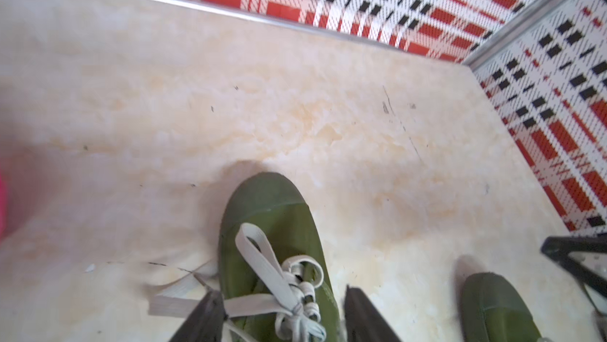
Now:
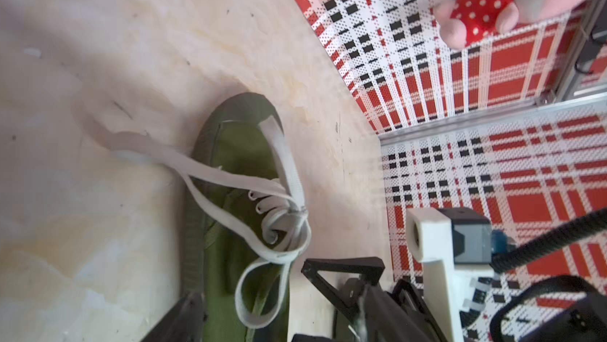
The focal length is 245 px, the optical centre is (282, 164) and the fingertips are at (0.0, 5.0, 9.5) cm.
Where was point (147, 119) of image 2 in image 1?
[177, 257]
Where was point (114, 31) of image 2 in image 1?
[131, 210]
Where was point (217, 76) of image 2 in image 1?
[221, 175]
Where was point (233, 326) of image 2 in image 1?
out of view
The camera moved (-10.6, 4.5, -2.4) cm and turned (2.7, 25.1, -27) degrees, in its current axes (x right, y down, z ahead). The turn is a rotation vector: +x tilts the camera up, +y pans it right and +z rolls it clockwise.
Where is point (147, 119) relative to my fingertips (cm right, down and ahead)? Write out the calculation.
In image 1: (177, 257)
Lens distortion: small
Without the rotation = (177, 257) rotated by (-2.7, -25.1, 27) degrees = (-51, 196)
Shift in x = -51 - 147 = -198 px
Pixels from centre = -51 - 282 = -333 px
Depth = (focal length · move right - pixels from centre · move ahead) / shift = (245 · (-10.6) - (-333) · (-2.4)) / (-198) = (-2597 - 799.2) / (-198) = -3396.2 / (-198) = 17.2 cm
Right of the camera ≈ -9.5 cm
Down from the camera ≈ -2.9 cm
Offset = (right, down, depth) - fingertips = (-9.5, -2.9, 17.2) - (0.0, 5.0, 9.5) = (-9.5, -7.9, 7.7) cm
Between the fingers? no
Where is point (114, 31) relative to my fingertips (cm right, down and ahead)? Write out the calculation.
In image 1: (131, 210)
Lens distortion: small
Without the rotation = (131, 210) rotated by (-2.7, -25.1, 27) degrees = (-101, 100)
Shift in x = -101 - 114 = -215 px
Pixels from centre = -101 - 282 = -383 px
Depth = (focal length · move right - pixels from centre · move ahead) / shift = (245 · (-10.6) - (-383) · (-2.4)) / (-215) = (-2597 - 919.2) / (-215) = -3516.2 / (-215) = 16.4 cm
Right of the camera ≈ -11.3 cm
Down from the camera ≈ -8.4 cm
Offset = (right, down, depth) - fingertips = (-11.3, -8.4, 16.4) - (0.0, 5.0, 9.5) = (-11.3, -13.4, 6.9) cm
Between the fingers? no
